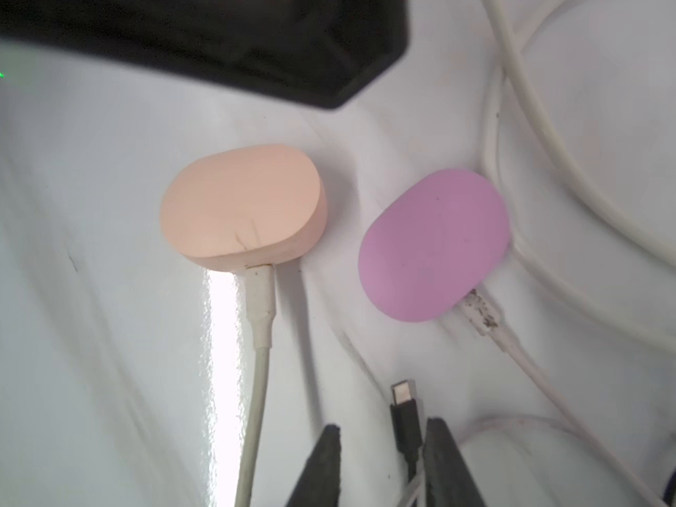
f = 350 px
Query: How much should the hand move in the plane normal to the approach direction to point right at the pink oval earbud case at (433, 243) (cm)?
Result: Right by 2.0 cm, up by 3.6 cm.
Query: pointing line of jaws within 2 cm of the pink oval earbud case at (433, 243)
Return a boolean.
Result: False
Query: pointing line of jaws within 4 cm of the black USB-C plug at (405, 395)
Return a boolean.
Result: True
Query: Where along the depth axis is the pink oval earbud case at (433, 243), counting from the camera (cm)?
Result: 12.2 cm.
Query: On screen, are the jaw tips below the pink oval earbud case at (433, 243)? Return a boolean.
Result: True.
